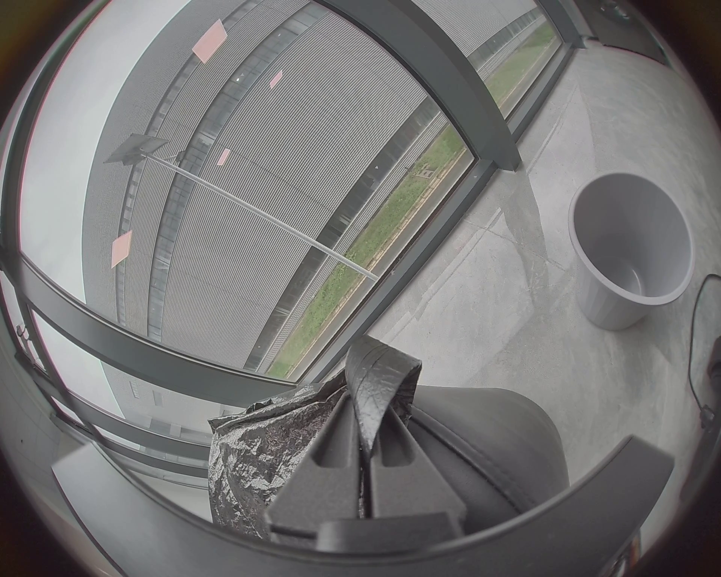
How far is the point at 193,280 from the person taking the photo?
0.54m

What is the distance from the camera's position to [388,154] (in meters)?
0.53

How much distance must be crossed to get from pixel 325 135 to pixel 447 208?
0.49 meters

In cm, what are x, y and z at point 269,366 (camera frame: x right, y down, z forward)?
(-44.5, 37.1, 86.2)

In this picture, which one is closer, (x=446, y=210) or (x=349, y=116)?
(x=349, y=116)

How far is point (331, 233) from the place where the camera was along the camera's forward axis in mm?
621

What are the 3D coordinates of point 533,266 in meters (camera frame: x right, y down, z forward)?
(0.454, -0.062, 0.411)

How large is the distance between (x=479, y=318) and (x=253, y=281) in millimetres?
717

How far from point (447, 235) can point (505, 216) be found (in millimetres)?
216

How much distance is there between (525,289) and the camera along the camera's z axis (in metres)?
0.41

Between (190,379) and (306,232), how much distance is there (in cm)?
81.0

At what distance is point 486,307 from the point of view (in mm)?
480

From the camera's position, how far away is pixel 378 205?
61.9 cm

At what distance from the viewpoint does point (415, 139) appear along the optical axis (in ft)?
1.73

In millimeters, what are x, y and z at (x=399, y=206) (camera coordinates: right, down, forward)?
(135, -294, 644)

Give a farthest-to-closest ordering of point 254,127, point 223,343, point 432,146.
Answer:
point 223,343 → point 432,146 → point 254,127

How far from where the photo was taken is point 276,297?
0.68 meters

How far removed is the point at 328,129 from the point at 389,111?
20.0 centimetres

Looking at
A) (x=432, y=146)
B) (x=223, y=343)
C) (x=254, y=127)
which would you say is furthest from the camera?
(x=223, y=343)

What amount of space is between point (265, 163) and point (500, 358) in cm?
79.1

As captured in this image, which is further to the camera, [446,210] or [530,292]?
[446,210]

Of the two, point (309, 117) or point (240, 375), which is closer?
point (309, 117)

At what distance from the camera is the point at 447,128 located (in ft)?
1.73
